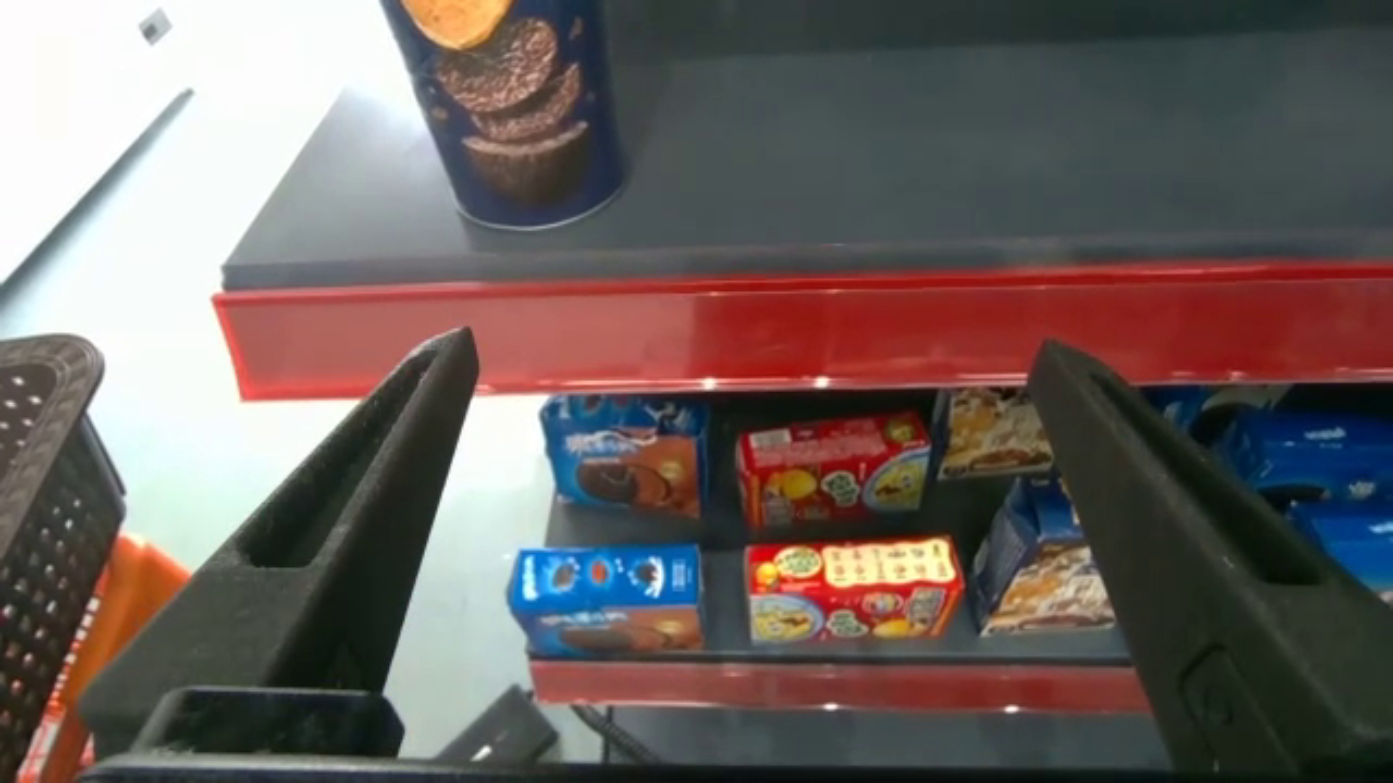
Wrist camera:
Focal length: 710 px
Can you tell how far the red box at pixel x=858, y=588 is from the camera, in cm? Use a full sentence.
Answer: In camera coordinates, the red box at pixel x=858, y=588 has a depth of 46.7 centimeters.
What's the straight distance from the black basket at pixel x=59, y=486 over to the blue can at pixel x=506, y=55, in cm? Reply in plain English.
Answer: Straight-line distance, the black basket at pixel x=59, y=486 to the blue can at pixel x=506, y=55: 24.1 centimeters.
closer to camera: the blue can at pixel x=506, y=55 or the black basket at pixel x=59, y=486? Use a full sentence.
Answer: Measured from the camera, the closer of the blue can at pixel x=506, y=55 and the black basket at pixel x=59, y=486 is the blue can.
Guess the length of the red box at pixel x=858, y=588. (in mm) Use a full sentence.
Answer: The length of the red box at pixel x=858, y=588 is about 139 millimeters.
